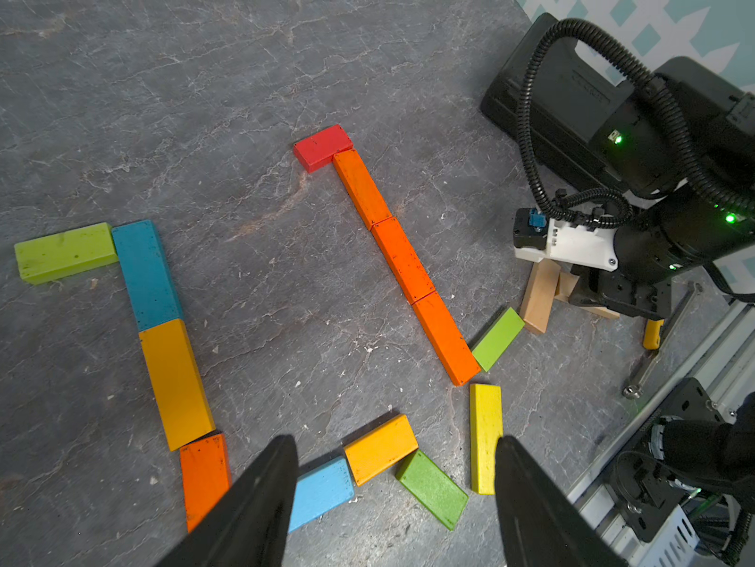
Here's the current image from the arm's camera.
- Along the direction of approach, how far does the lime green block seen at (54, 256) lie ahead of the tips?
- Approximately 16.7 centimeters
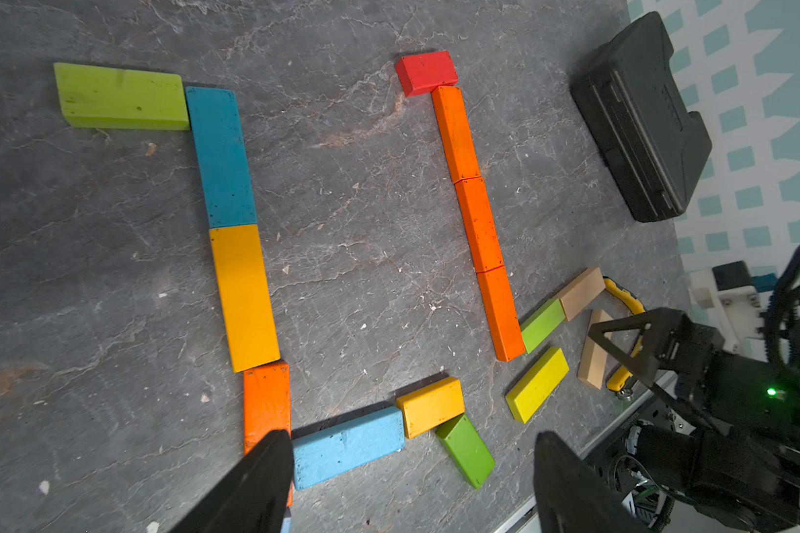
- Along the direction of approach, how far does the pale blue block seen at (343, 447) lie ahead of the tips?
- Approximately 9.7 centimeters
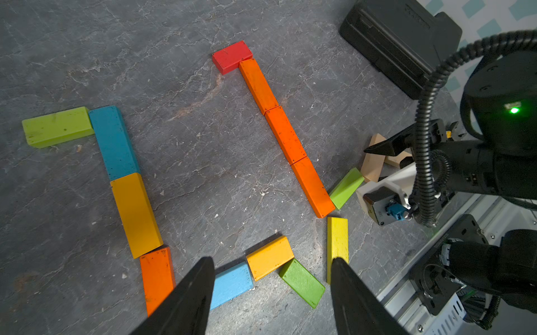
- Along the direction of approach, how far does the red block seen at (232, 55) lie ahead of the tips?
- Approximately 28.5 centimeters
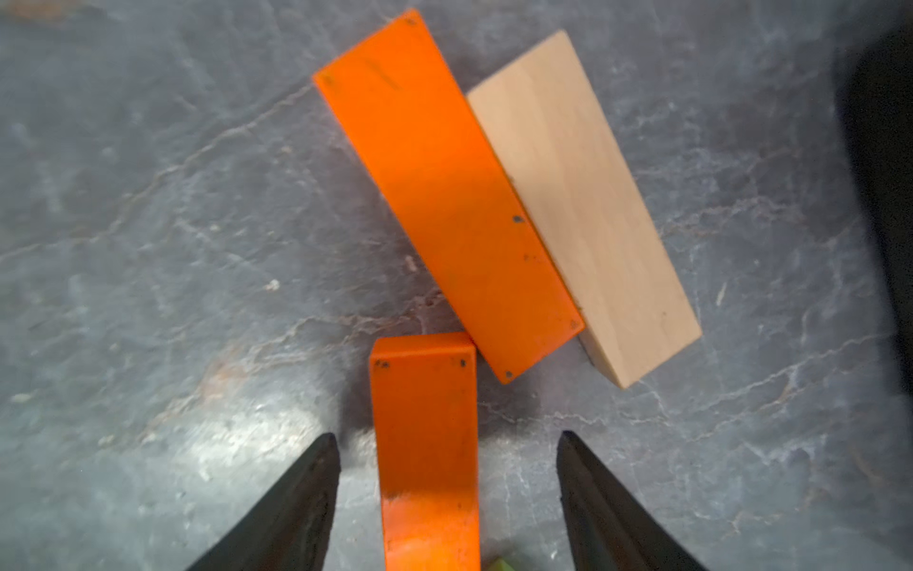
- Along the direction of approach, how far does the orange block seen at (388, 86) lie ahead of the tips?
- Approximately 2.6 centimeters
